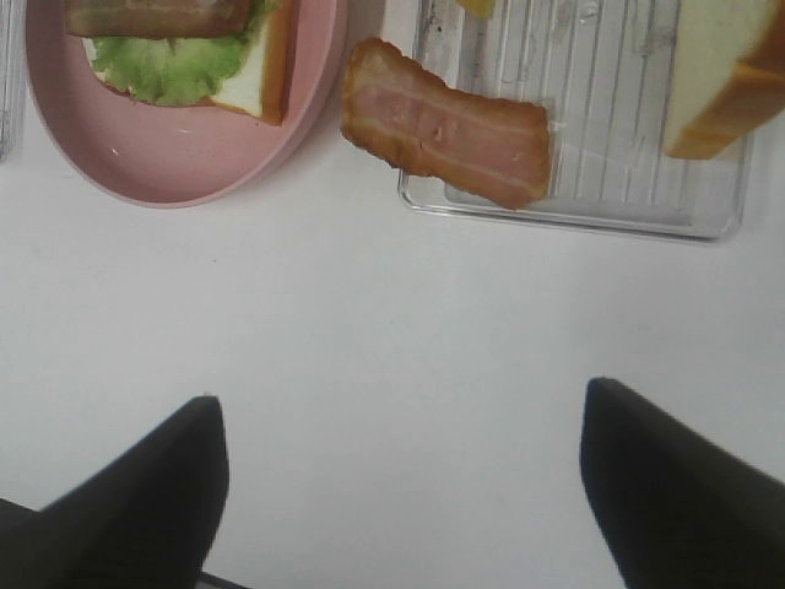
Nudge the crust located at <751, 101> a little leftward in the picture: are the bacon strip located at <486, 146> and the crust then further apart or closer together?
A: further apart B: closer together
B
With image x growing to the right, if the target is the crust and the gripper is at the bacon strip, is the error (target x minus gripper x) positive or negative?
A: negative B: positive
B
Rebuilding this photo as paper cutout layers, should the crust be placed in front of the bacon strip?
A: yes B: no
A
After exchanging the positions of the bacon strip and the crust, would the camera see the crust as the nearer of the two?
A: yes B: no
B
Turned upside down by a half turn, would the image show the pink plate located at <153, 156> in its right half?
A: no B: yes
B
